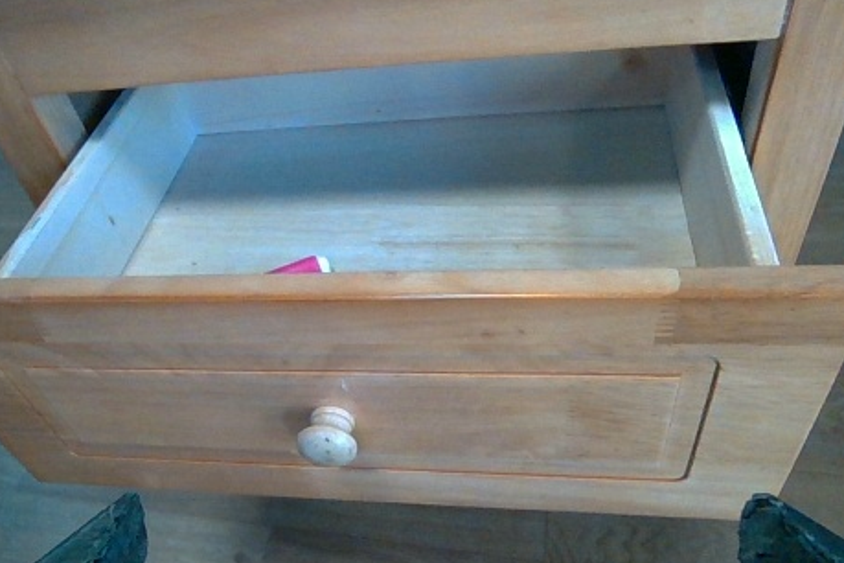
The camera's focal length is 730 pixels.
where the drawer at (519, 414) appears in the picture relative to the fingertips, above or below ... above
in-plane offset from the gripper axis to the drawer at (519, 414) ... right by 4.9 centimetres; down by 9.5 centimetres
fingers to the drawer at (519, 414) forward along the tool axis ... 15.9 centimetres
